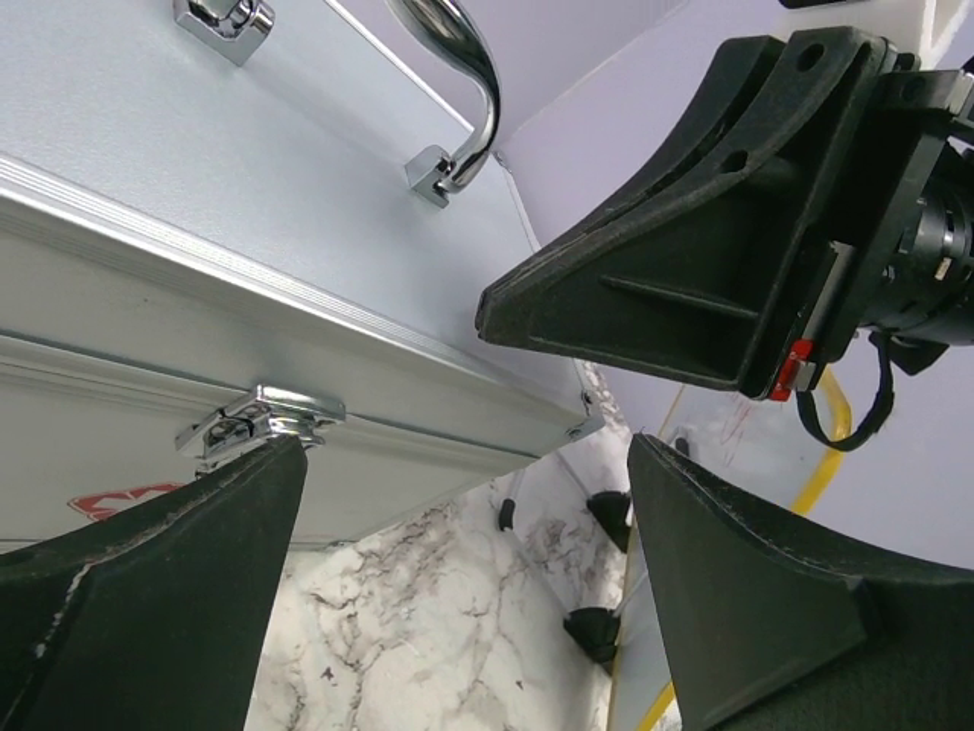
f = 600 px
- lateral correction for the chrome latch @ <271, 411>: Left
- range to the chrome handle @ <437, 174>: 8 in
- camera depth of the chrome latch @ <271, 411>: 6 in
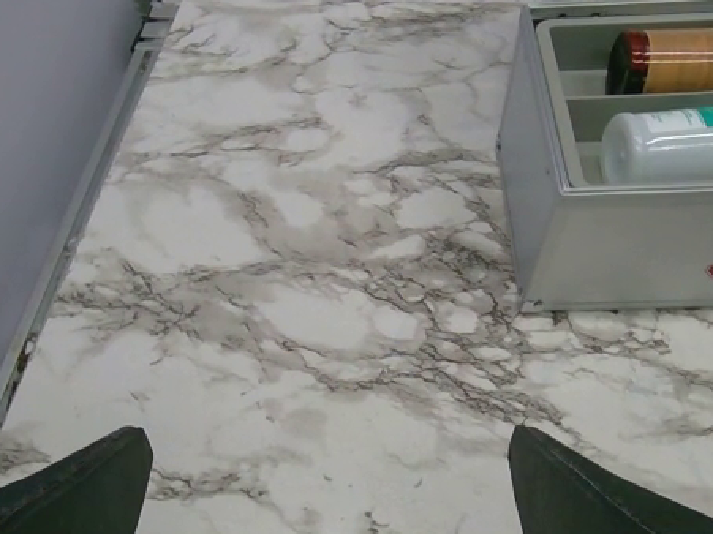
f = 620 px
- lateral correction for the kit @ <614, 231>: Right
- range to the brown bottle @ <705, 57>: 14 in
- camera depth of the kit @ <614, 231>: 13 in
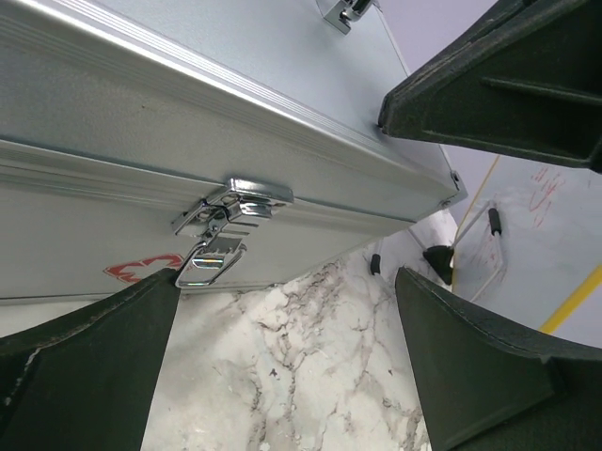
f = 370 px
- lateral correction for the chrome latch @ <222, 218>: Left
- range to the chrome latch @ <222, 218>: 5 in
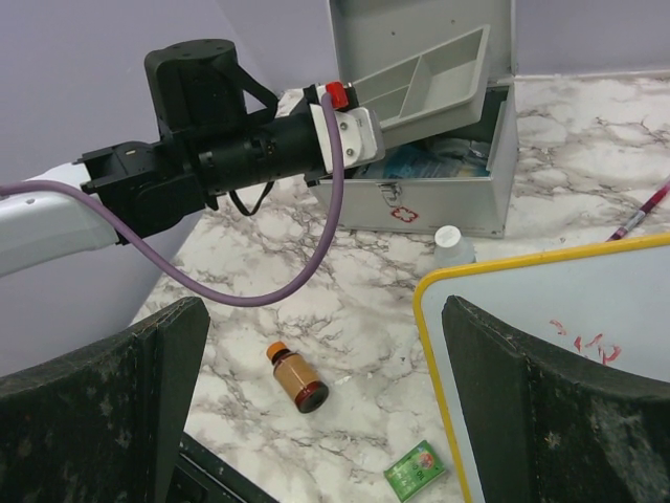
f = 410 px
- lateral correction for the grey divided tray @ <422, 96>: Right
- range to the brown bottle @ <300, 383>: 20 in
